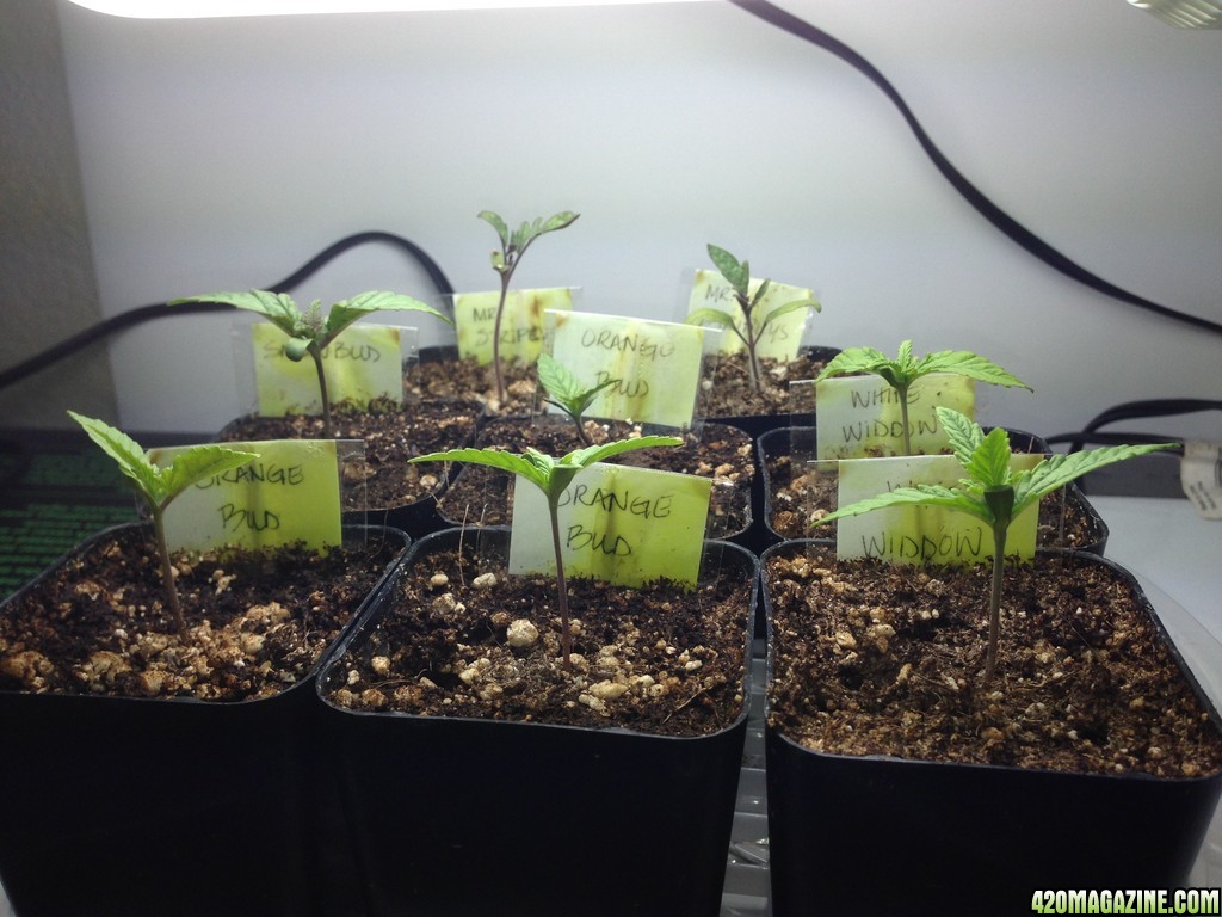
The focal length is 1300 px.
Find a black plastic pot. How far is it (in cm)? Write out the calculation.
Position in the image: (808, 442)
Endpoints: (757, 468), (1097, 510)
Span in the image = sqrt((1097 - 757)**2 + (510 - 468)**2) = 343 px
Physical span ~ 10.0 cm
Distance from the camera = focal length * physical span / span in the image = 1300 * 10.0 / 343 = 37.9 cm
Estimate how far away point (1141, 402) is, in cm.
41.2
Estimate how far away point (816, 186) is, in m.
0.414
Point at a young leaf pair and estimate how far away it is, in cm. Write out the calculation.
Position in the image: (994, 494)
Endpoints: (818, 523), (1172, 443)
Span in the image = sqrt((1172 - 818)**2 + (523 - 443)**2) = 363 px
Physical span ~ 7.6 cm
Distance from the camera = focal length * physical span / span in the image = 1300 * 7.6 / 363 = 27.2 cm
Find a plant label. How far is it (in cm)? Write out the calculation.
Position in the image: (921, 519)
Endpoints: (841, 505), (1034, 529)
Span in the image = sqrt((1034 - 841)**2 + (529 - 505)**2) = 194 px
Physical span ~ 4.9 cm
Distance from the camera = focal length * physical span / span in the image = 1300 * 4.9 / 194 = 32.8 cm
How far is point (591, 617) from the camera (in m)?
0.314
